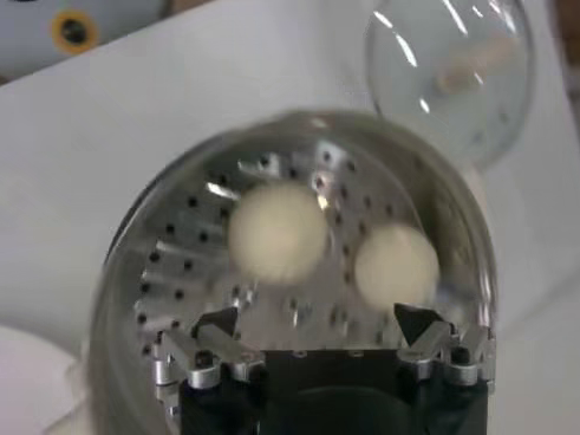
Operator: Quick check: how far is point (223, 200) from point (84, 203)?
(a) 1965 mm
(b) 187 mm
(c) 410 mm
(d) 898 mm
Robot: b
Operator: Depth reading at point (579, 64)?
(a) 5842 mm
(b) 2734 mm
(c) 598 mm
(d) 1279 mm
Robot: d
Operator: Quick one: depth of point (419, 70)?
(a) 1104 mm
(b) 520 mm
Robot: b
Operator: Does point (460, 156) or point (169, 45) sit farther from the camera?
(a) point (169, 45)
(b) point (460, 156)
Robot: b
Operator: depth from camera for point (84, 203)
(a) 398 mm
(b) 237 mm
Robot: a
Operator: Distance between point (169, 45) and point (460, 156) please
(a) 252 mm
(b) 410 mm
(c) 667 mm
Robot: b
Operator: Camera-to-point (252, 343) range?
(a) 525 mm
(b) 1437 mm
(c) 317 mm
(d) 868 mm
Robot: c
